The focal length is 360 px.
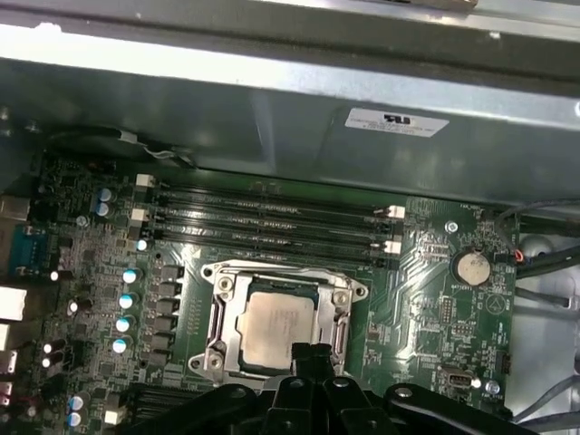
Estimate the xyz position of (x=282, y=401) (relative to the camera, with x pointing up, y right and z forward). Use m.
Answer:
(-0.050, -0.002, 0.099)

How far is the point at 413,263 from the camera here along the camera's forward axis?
0.728 feet

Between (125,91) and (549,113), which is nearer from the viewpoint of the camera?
(549,113)

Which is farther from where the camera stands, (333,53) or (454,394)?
(454,394)

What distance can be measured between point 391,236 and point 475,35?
0.474 ft

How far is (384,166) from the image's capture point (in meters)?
0.172

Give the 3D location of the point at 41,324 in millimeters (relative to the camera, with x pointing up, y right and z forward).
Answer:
(-63, -150, 216)

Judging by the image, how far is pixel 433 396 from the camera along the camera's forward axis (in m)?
0.106

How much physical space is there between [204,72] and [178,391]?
19.9 cm

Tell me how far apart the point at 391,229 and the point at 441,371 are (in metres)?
0.093

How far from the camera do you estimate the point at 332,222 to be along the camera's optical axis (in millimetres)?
221

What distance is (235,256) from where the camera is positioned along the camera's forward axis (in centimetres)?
22.1

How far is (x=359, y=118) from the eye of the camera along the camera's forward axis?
11.5 centimetres

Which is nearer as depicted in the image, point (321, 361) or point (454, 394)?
point (321, 361)

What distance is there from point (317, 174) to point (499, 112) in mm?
135

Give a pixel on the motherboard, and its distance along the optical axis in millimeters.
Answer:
[426, 300], 221 millimeters

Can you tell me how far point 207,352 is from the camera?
0.695ft

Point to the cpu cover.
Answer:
(340, 294)

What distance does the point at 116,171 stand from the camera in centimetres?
22.4
